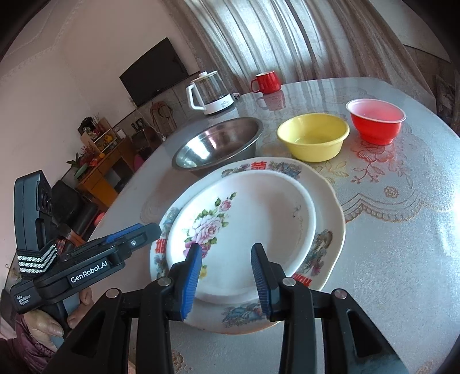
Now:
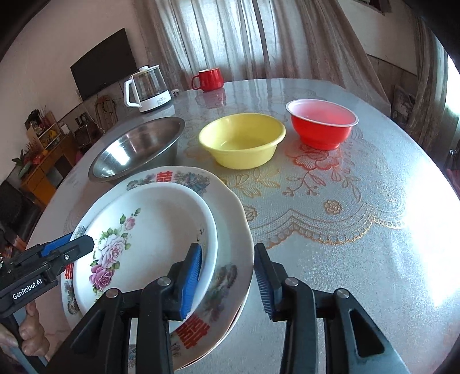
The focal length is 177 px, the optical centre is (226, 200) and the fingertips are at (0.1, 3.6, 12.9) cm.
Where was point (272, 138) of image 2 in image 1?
[339, 134]
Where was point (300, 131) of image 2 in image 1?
[359, 128]
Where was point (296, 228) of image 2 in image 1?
[364, 208]
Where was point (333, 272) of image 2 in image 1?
[393, 244]
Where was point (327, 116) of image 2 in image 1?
[381, 114]
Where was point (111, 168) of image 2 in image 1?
[192, 161]
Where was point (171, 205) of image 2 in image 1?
[268, 189]
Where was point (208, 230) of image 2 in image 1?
[307, 207]
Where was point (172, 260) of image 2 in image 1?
[270, 234]
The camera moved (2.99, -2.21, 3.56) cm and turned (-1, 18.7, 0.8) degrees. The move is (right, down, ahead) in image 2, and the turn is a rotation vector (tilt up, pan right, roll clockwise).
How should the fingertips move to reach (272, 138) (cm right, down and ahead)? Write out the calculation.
Same point in image 1: (339, 134)
Lens distortion: too large to triangulate
Depth ≈ 22.5 cm
Right of the camera ≈ 6.4 cm
Down from the camera ≈ -8.5 cm
Offset = (right, down, depth) - fingertips = (6.4, -8.5, 22.5) - (0.1, 3.6, 12.9) = (6.3, -12.1, 9.6) cm
Between the fingers? no
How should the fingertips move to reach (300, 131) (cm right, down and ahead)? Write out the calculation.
Same point in image 1: (359, 128)
Lens distortion: too large to triangulate
Depth ≈ 22.2 cm
Right of the camera ≈ 10.5 cm
Down from the camera ≈ -9.8 cm
Offset = (right, down, depth) - fingertips = (10.5, -9.8, 22.2) - (0.1, 3.6, 12.9) = (10.4, -13.4, 9.3) cm
Between the fingers? no
